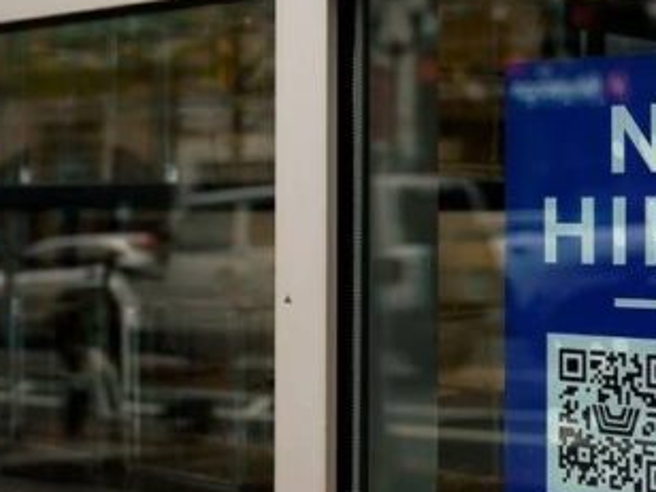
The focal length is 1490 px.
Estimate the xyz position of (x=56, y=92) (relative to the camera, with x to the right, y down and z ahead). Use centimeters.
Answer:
(-126, -71, 686)

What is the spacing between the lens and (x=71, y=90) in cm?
679

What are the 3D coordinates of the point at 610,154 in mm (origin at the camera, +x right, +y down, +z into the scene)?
(437, -142, 2313)

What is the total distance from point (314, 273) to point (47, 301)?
247 inches

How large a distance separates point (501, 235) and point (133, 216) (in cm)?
640

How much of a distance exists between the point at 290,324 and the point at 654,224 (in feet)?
2.19

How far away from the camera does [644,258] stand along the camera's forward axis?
2.27 m

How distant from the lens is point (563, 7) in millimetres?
2551

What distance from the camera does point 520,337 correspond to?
246cm

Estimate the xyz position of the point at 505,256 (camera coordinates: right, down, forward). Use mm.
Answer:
(301, 18, 2526)

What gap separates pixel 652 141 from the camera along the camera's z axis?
2.27 m

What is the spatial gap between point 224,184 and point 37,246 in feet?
5.90

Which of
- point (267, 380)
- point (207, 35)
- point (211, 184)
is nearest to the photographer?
point (267, 380)

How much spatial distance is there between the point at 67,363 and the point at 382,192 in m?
5.73

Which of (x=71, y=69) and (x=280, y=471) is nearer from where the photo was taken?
(x=280, y=471)

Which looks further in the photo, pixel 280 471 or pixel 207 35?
pixel 207 35

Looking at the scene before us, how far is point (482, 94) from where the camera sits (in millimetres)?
2680

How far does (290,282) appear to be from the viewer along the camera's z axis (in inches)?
102

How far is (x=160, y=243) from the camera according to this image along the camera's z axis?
29.7 feet

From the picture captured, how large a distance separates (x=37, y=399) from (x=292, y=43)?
5.59 m

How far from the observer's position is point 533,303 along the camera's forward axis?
2.44m

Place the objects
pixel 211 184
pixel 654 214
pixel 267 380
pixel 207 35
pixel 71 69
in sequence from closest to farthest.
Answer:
pixel 654 214 → pixel 267 380 → pixel 207 35 → pixel 71 69 → pixel 211 184
